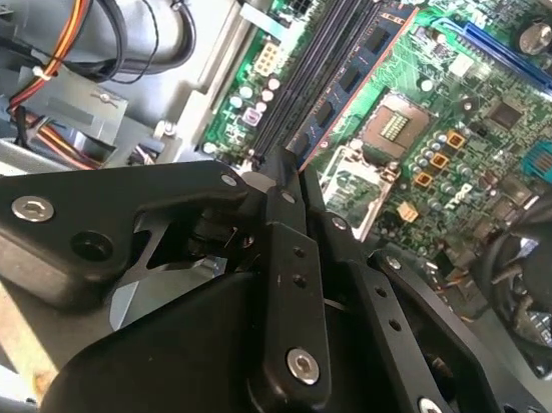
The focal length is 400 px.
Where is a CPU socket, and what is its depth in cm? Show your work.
Position in the image: (389, 126)
Opposite edges: (380, 151), (410, 103)
Size in the image = √((410 - 380)² + (151 - 103)²) = 57 px
True size ≈ 4.0 cm
Depth = focal length × true size / size in the image = 400 × 4.0 / 57 = 28.1 cm
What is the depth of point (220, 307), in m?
0.08
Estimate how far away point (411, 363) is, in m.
0.07
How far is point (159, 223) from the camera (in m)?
0.09
